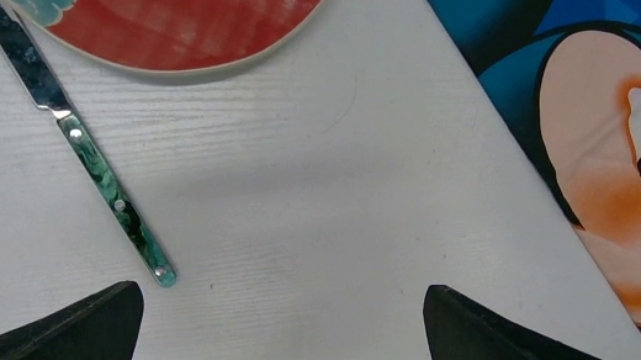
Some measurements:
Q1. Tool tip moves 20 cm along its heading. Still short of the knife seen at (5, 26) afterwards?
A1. no

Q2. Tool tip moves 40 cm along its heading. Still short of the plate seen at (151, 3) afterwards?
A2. no

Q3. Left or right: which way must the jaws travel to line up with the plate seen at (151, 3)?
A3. Looks like left.

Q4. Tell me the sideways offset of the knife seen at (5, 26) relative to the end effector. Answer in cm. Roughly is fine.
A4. About 16 cm to the left.

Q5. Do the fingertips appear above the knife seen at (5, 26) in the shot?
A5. No.

